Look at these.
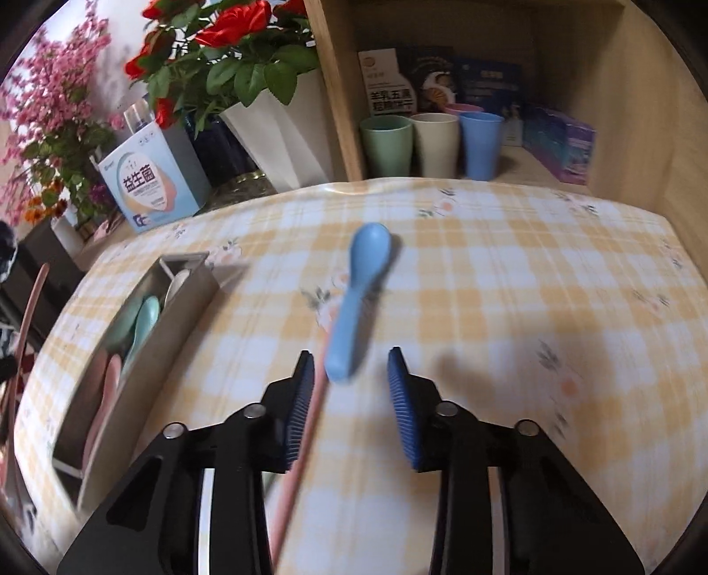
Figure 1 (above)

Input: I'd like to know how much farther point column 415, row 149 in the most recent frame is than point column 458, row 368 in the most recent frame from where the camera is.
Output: around 7.1 in
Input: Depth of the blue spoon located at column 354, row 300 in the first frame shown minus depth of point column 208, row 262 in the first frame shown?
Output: around -4.4 in
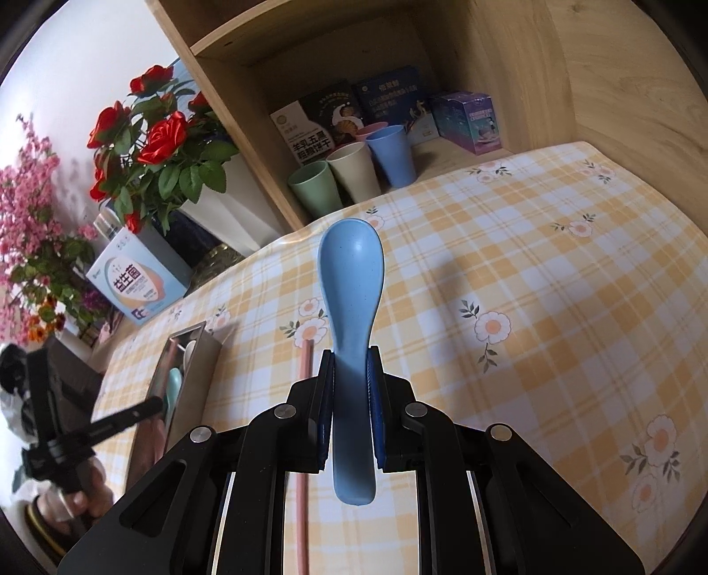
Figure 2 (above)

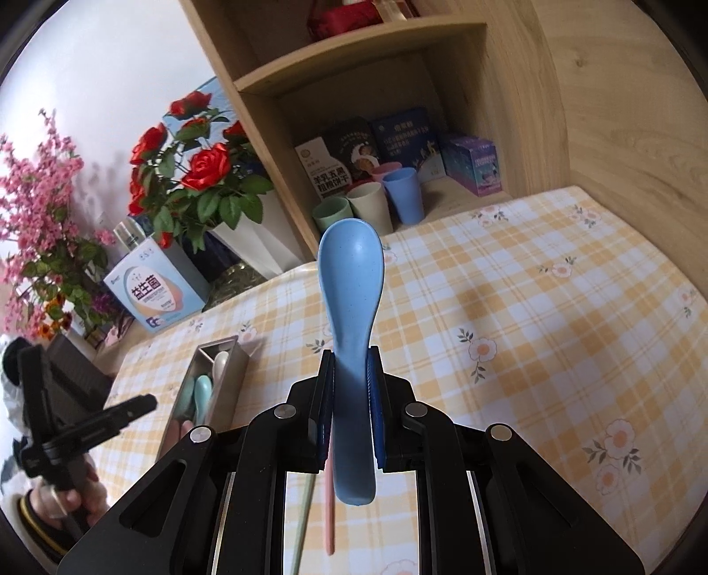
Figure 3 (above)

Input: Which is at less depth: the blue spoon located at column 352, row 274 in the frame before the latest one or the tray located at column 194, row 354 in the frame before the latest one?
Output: the blue spoon
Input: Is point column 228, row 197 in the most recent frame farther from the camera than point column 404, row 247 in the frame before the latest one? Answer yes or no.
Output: yes
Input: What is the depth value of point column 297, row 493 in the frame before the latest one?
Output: around 6.5 in
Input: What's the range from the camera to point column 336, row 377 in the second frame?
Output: around 4.4 in
